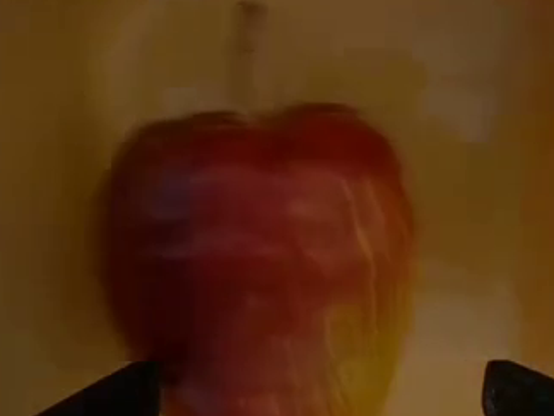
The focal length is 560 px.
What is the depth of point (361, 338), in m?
0.106
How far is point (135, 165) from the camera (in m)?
0.108
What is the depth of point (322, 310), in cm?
10.1
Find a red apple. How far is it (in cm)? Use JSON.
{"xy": [260, 286], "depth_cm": 9.9}
